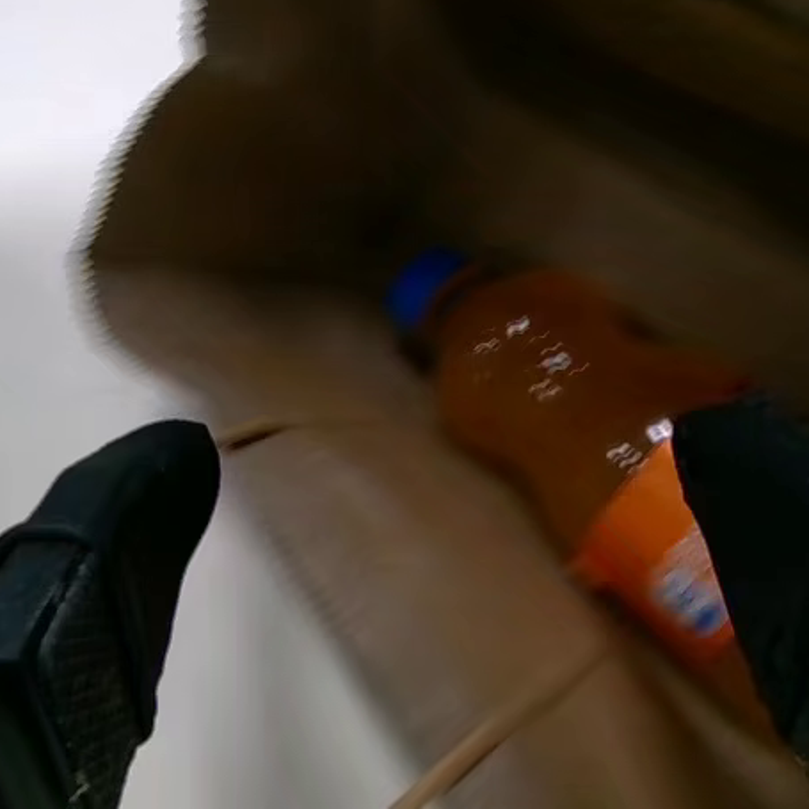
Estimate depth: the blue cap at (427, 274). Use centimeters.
Depth: 20 centimeters.
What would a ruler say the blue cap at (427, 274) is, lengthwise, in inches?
1 inch.
